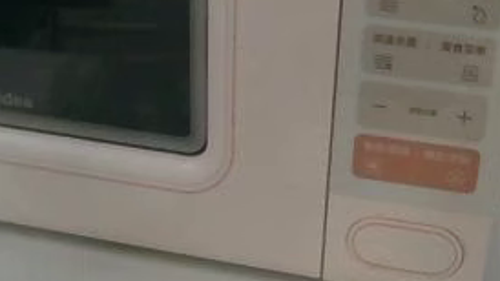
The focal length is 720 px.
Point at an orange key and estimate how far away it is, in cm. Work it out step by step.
Position in the image: (415, 163)
Edges: (352, 154), (477, 172)
Size in the image = sqrt((477 - 352)^2 + (172 - 154)^2) = 126 px
True size: about 5.9 cm
Distance = focal length * true size / size in the image = 720 * 5.9 / 126 = 33.7 cm
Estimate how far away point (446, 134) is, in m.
0.33
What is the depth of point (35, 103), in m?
0.38
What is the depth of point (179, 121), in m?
0.36
